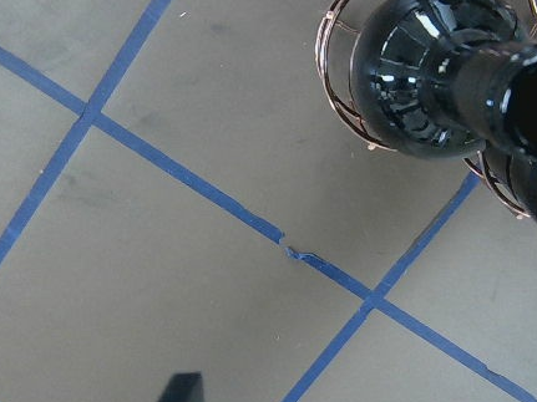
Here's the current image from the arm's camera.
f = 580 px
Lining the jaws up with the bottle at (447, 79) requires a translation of 3.4 centimetres right and 8.8 centimetres up.
